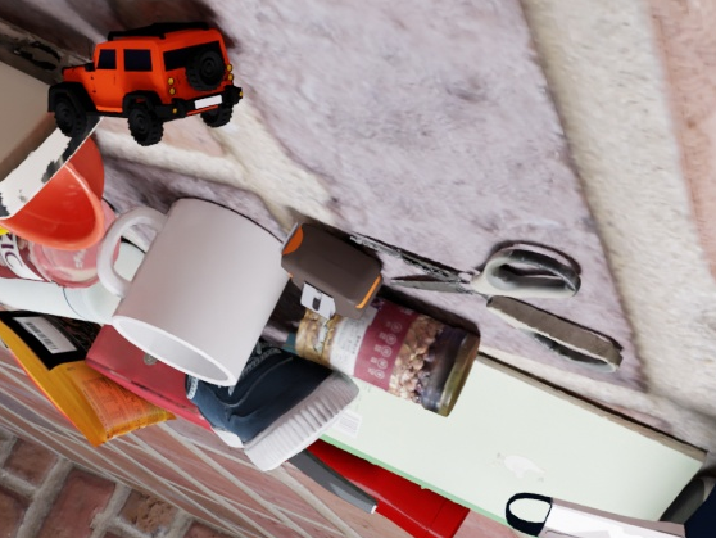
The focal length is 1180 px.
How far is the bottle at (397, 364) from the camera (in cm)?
75.0
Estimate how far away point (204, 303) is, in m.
0.723
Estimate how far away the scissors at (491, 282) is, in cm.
64.7
